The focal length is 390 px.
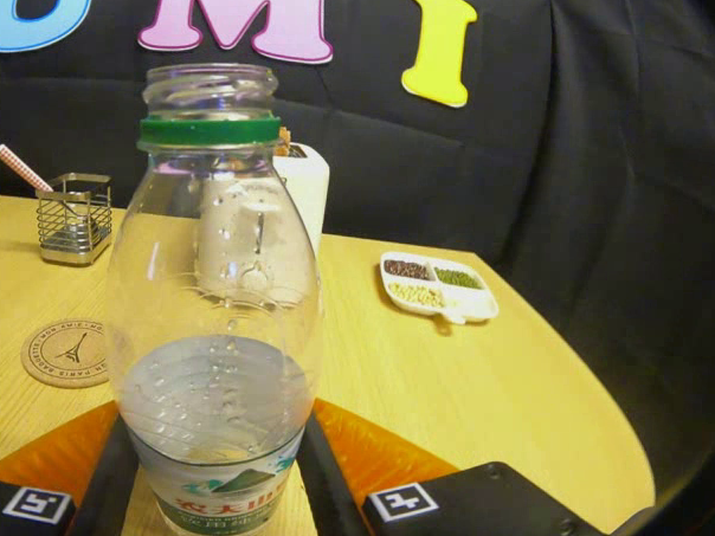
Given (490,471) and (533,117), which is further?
(533,117)

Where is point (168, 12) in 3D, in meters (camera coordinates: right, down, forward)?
(-0.274, -0.508, 0.468)

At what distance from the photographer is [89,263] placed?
13.85 inches

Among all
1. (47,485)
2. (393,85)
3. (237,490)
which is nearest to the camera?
(47,485)

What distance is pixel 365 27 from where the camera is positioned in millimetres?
583

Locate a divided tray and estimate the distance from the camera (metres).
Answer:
(438, 286), 0.484 metres

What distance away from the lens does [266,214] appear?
0.275 feet

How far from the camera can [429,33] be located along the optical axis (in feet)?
2.031

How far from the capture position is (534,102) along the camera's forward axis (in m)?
0.745

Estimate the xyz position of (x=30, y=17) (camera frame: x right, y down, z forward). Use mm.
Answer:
(-543, -553, 371)

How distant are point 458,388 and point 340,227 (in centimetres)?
48.7

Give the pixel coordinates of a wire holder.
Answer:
(75, 217)

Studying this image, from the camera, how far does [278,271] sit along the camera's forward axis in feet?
0.287

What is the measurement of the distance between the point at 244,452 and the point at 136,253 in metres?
0.069

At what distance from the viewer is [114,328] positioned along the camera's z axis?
8.2 cm

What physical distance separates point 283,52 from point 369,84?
167mm

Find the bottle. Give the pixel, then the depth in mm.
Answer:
(216, 303), 80 mm

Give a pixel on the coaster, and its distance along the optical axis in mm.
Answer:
(65, 353), 219 mm

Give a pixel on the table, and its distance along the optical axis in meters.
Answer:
[517,399], 0.329 meters

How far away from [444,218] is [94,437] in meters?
0.781

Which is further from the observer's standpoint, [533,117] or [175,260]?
[533,117]

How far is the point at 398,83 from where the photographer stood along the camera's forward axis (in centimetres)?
64.9
